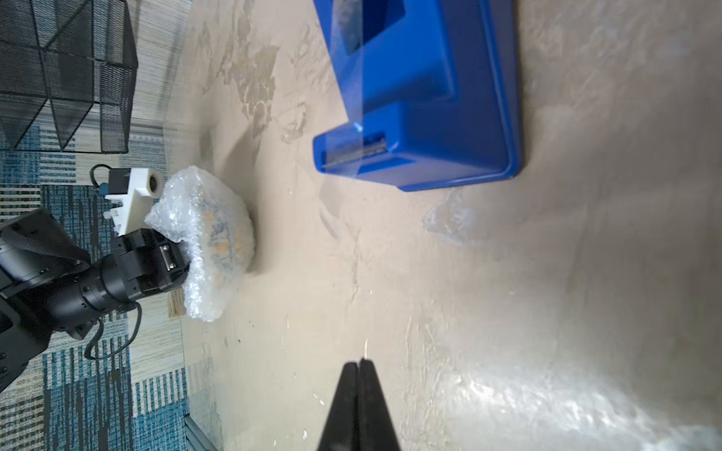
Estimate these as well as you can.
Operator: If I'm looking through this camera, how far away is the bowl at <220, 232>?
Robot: 27.8 centimetres.
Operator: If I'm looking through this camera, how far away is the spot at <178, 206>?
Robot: 26.0 centimetres.
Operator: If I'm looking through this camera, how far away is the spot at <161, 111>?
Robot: 78.7 centimetres.
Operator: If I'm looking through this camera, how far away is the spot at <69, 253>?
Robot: 29.2 centimetres.
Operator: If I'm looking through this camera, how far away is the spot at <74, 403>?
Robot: 63.8 centimetres.
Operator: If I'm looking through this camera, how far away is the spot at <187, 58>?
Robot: 52.5 centimetres.
